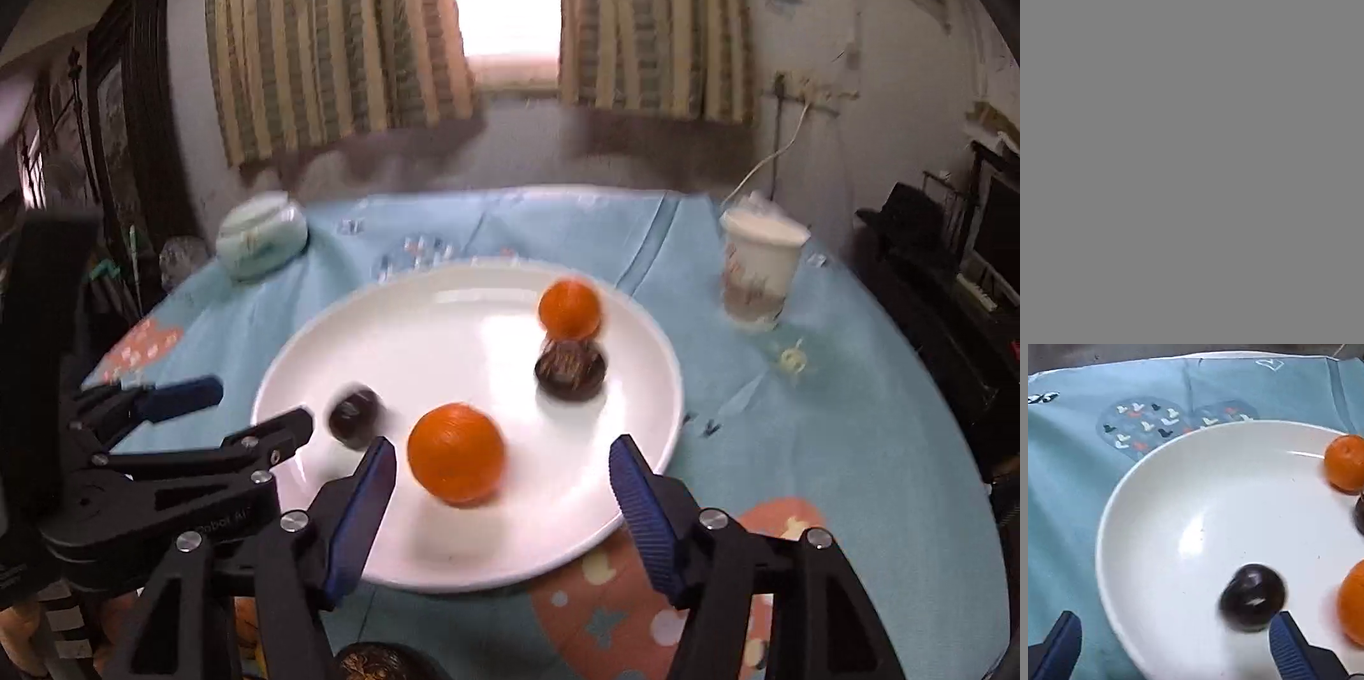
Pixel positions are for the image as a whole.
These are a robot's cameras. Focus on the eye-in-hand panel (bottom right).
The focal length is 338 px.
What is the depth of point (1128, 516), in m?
0.209
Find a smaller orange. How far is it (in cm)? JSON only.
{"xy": [1350, 464], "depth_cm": 22.8}
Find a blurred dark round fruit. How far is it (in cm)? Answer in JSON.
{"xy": [1253, 598], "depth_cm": 16.1}
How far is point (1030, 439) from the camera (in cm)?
32.9
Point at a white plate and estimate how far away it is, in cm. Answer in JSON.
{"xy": [1201, 509], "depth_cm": 23.9}
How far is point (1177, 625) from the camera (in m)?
0.174
